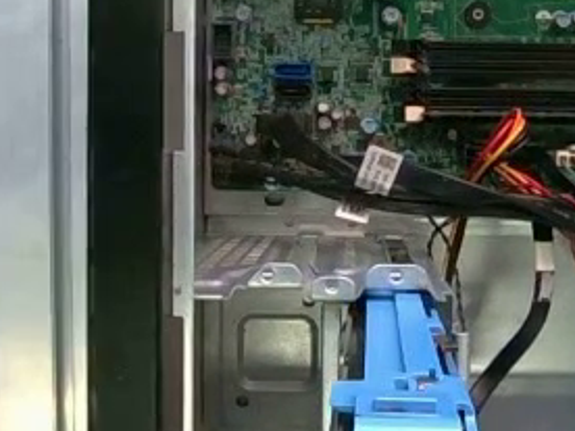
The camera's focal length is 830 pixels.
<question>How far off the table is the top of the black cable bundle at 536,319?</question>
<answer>6.2 cm</answer>
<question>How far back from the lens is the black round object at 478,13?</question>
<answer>36.8 cm</answer>
